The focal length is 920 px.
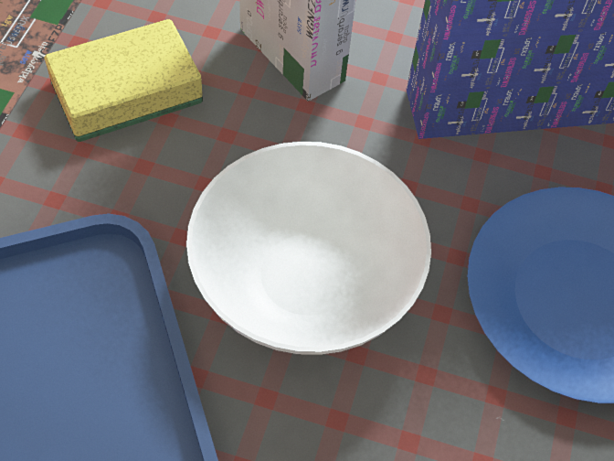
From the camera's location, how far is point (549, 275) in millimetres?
653

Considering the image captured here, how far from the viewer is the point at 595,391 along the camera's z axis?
1.950 ft

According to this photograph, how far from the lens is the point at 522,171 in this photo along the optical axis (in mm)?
705

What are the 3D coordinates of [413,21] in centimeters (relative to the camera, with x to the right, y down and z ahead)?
(9.1, -17.8, 78.3)

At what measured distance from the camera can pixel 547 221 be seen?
26.35 inches

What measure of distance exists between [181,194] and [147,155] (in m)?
0.044

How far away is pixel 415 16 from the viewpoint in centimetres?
78.6

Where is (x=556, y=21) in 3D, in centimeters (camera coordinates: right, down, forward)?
(17.0, -14.3, 62.1)

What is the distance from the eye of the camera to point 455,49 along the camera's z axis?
63.2 centimetres

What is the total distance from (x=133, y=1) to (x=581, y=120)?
1.254ft

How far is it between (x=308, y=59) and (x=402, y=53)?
107mm

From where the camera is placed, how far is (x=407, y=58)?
0.761 meters

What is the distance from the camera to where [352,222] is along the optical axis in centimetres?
66.0

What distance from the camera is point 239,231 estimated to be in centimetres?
64.8

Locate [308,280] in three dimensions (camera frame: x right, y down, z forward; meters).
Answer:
(0.001, 0.035, 0.642)

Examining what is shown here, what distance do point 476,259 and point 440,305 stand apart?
0.041 m
